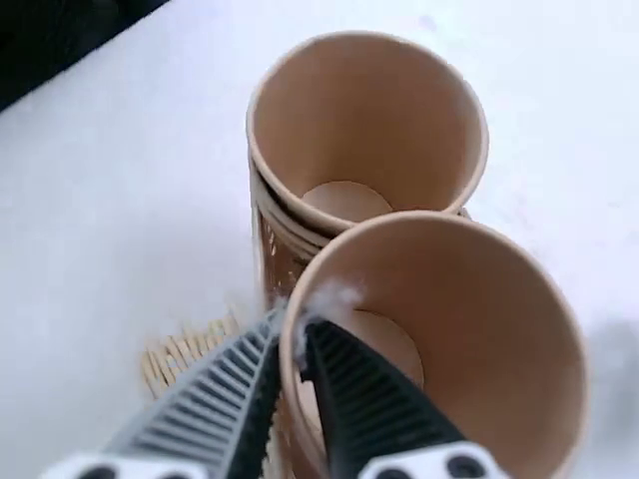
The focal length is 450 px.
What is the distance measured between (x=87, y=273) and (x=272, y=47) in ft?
0.677

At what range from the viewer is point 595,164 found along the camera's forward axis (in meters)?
0.320

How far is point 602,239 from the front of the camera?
1.023 ft

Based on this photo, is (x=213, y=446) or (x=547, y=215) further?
(x=547, y=215)

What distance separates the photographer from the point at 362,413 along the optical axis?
0.092 metres

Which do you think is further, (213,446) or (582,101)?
(582,101)

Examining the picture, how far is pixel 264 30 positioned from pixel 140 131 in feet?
0.379

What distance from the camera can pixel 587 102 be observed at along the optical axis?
32.6 cm

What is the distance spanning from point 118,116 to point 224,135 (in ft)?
0.255

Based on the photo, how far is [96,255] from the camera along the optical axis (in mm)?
313

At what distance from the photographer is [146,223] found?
0.315 m

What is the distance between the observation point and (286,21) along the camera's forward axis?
1.092 ft

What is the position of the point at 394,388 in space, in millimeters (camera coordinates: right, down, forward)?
(18, 33, 96)

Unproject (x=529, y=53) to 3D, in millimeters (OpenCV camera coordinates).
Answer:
(160, -133, 334)

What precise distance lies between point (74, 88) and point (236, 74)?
11.8 centimetres

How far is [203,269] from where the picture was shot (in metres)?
0.311

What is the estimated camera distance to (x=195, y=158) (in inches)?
12.61

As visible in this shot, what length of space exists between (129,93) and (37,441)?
245mm

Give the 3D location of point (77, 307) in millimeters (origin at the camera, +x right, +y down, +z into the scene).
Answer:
(-159, 50, 309)

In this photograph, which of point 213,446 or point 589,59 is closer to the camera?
point 213,446

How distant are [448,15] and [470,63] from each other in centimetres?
4.1
